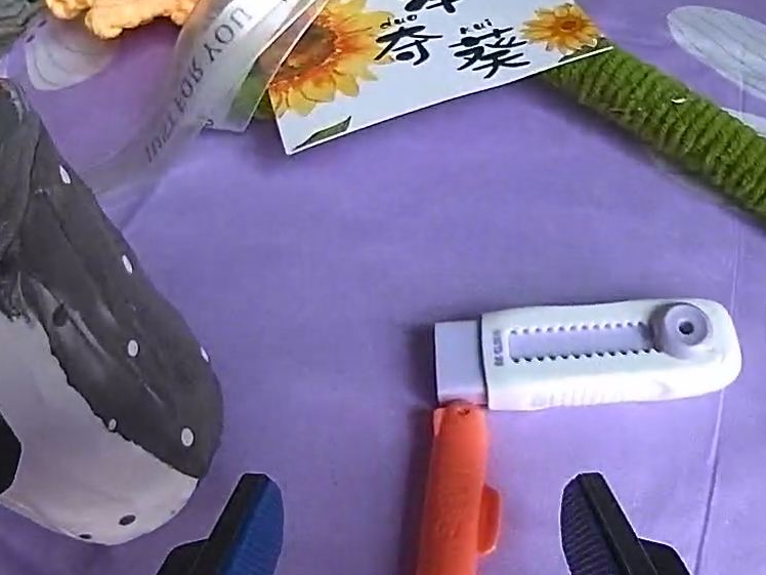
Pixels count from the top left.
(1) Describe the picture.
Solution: A gripper's two dark fingers point at an orange plastic item and a white slider-style item on a purple surface, with a grey spotted object, a sunflower card, a ribbon and a green yarn-wrapped stem around them.
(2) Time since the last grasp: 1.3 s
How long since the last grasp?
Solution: It has been 1.3 s since the last grasp.
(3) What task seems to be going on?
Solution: The gripper seems to be reaching toward the small items on the table, perhaps to pick one up.
(4) How broad is the white slider eraser at pixel column 592, row 356, in millimetres? Roughly is fine.
Solution: 25 mm
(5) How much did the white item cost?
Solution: I can't tell its price from the photo.
